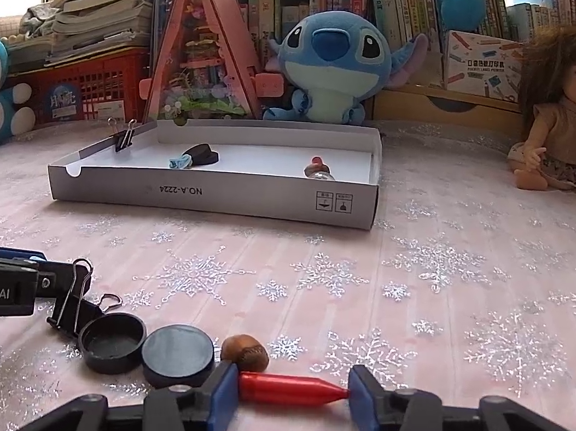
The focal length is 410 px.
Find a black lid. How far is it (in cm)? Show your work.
Pixel: (178, 354)
Endpoints: (141, 357), (214, 354)
Size in pixels = sqrt((214 - 141)^2 + (357 - 354)^2) = 73 px
Physical size ≈ 3.2 cm
Distance from the camera = focal length * physical size / size in pixels = 410 * 3.2 / 73 = 18.0 cm
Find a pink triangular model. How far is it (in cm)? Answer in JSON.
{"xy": [202, 57], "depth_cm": 50.2}
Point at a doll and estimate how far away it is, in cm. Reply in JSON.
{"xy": [571, 128], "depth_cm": 41.7}
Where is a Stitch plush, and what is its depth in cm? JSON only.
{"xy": [330, 70], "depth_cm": 45.9}
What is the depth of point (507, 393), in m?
0.166
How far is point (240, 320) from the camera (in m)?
0.212
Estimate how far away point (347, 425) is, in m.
0.155
